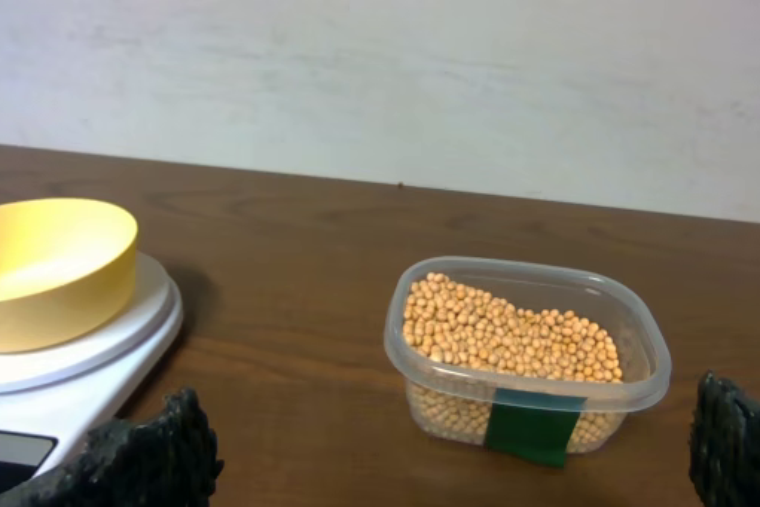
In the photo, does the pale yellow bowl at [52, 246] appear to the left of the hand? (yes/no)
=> yes
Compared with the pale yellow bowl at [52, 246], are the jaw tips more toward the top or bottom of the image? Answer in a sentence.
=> The jaw tips are closer to the bottom edge than the pale yellow bowl at [52, 246].
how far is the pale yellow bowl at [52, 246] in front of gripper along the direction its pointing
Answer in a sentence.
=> Counting only the direction the gripper points, the pale yellow bowl at [52, 246] is ahead of the jaw tips by 22.6 cm.
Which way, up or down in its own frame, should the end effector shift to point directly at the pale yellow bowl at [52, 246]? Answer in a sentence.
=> For pointing at the pale yellow bowl at [52, 246], the required vertical shift in the tool frame is down.
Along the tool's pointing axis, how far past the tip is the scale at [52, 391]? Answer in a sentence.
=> The gripper's remaining advance to be level with the scale at [52, 391] is 13.9 cm.
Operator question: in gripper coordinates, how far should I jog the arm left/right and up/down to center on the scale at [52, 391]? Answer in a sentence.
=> The in-plane displacement from the gripper axis to the scale at [52, 391] amounts to 21.7 cm to the left and 10.4 cm down.
